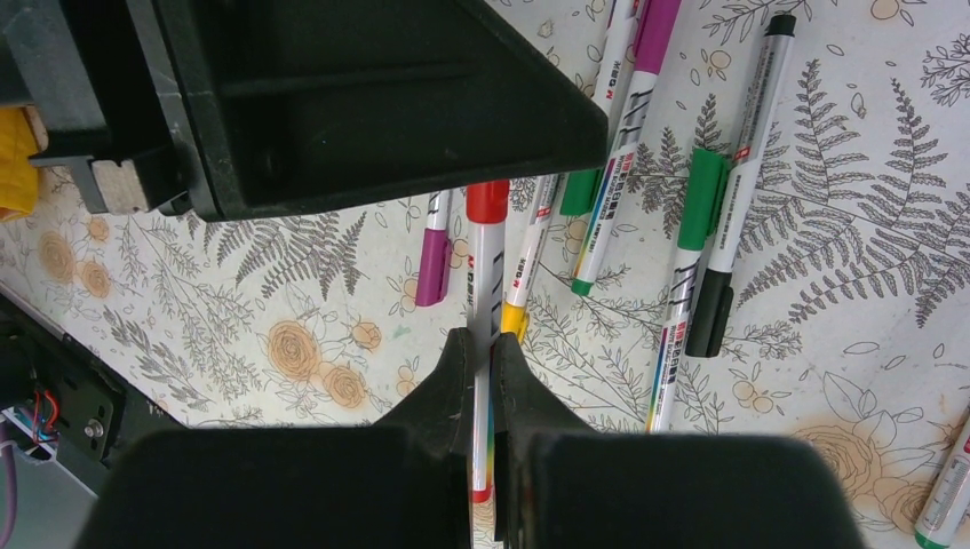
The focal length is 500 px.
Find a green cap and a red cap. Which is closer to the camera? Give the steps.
Green cap: at (708, 165), depth ≈ 20.1 cm
Red cap: at (486, 205), depth ≈ 12.4 cm
Compare the depths: 12.4 < 20.1
Answer: red cap
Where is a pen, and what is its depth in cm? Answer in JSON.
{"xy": [715, 297], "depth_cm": 21.1}
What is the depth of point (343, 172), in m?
0.104
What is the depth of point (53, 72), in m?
0.075
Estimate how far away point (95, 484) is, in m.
0.404
